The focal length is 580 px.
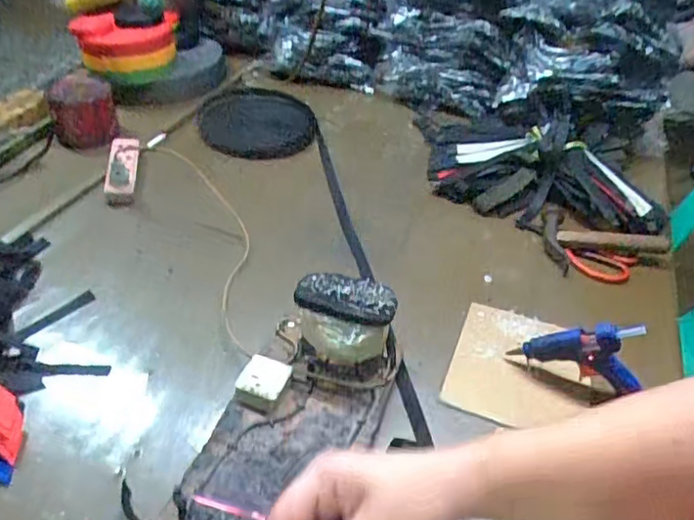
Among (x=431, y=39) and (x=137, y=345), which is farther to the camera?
(x=431, y=39)

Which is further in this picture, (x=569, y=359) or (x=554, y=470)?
(x=569, y=359)

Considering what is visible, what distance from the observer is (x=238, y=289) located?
0.747 meters

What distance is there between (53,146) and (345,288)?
0.581 m

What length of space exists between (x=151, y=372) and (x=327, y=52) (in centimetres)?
72.0

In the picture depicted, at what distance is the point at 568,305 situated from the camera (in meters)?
0.874

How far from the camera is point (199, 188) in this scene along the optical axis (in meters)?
0.830

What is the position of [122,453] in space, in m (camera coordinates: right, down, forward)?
(-0.216, 0.186, 0.561)

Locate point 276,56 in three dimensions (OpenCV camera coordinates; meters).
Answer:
(-0.136, -0.392, 1.119)

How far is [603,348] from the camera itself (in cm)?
61.5

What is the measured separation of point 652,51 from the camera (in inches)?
36.94

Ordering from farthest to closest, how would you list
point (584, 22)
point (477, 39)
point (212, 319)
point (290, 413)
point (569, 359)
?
point (477, 39)
point (584, 22)
point (212, 319)
point (569, 359)
point (290, 413)

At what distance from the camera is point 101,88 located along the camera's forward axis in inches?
37.63

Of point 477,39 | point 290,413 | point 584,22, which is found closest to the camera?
point 290,413

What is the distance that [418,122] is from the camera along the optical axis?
109.3 centimetres

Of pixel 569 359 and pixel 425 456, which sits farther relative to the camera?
pixel 569 359

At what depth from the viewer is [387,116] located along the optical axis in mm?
1123

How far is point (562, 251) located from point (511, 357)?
24.2cm

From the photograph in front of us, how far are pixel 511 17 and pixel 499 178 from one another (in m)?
0.298

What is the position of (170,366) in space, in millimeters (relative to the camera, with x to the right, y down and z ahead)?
(-197, 118, 650)

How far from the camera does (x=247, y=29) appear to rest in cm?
106.6

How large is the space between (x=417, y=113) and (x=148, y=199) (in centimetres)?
53.4

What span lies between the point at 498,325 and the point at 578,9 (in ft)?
1.829
